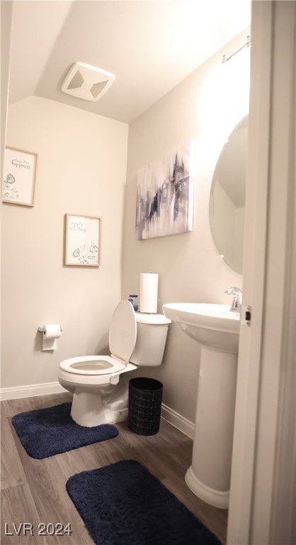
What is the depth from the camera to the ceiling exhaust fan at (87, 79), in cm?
211.9
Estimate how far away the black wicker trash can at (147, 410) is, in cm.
187.0
